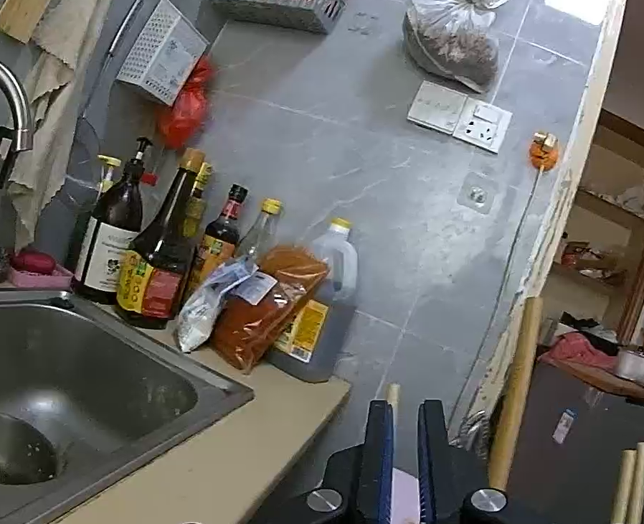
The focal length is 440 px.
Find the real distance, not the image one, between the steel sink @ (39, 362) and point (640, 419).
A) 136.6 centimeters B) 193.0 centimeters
A)
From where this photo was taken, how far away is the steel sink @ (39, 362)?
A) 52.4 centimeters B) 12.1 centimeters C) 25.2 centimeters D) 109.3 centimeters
A)
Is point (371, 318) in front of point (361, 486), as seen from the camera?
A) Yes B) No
B)
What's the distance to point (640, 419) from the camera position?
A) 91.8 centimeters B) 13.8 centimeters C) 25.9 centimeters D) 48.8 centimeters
A)
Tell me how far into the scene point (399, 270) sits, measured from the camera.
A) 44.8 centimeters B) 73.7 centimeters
B)
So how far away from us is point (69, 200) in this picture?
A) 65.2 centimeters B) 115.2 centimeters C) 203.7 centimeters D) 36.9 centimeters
A)
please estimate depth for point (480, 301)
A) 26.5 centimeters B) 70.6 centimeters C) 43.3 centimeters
B)
